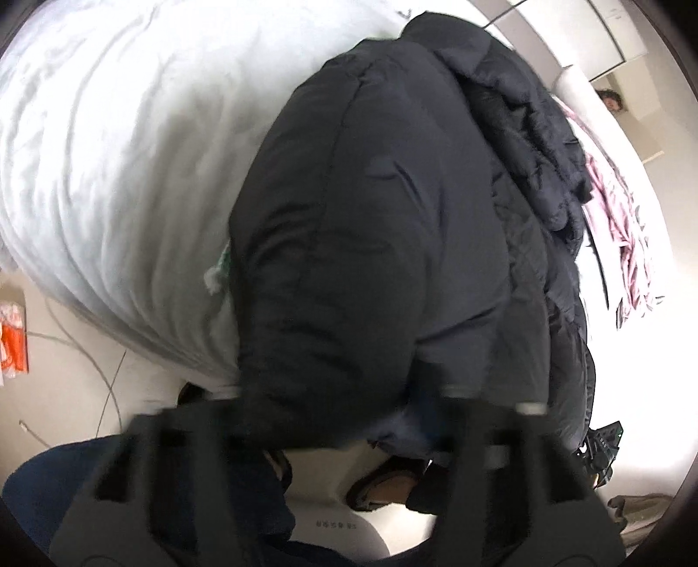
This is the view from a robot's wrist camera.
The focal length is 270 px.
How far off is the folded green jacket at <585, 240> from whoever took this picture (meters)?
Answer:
I can't answer that: there isn't a folded green jacket in the photo.
Let me know the depth of the big black padded jacket at <371, 218>. Report lengths in meters.
Answer:
Approx. 0.101 metres.
